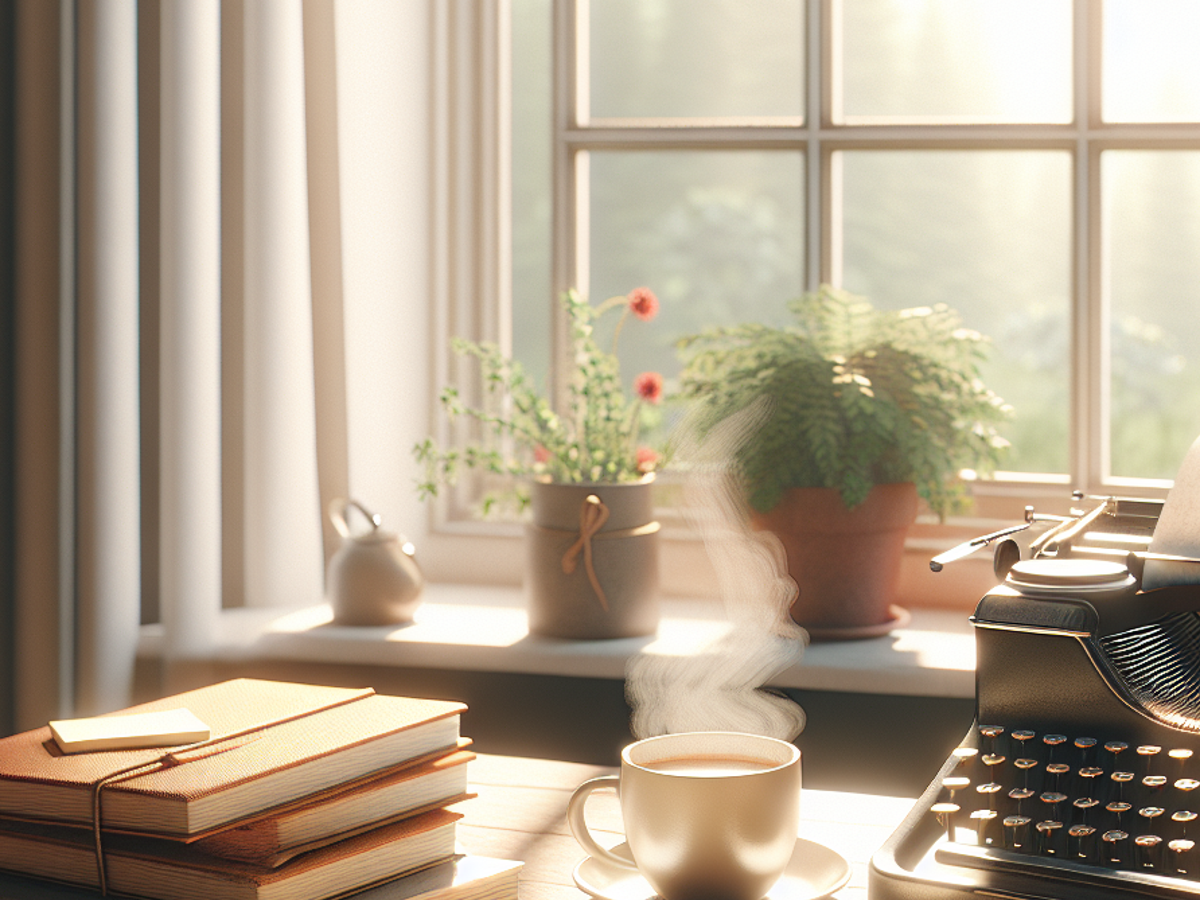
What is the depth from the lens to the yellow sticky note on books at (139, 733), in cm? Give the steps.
Opposite edges: (53, 741), (207, 725)
True size across the line of sight: about 9.1 cm
Size in pixels = sqrt((207 - 53)^2 + (741 - 725)^2) = 155 px
Focal length: about 1730 px
Depth = focal length * true size / size in pixels = 1730 * 9.1 / 155 = 101.6 cm
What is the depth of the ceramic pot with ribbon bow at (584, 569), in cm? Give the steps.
Opposite edges: (592, 485), (592, 639)
True size across the line of sight: about 17.1 cm
Size in pixels = 639 - 485 = 154 px
Depth = focal length * true size / size in pixels = 1730 * 17.1 / 154 = 192.1 cm
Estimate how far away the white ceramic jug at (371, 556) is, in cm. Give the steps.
Opposite edges: (353, 498), (353, 625)
True size across the line of sight: about 14.9 cm
Size in pixels = 625 - 498 = 127 px
Depth = focal length * true size / size in pixels = 1730 * 14.9 / 127 = 203.0 cm
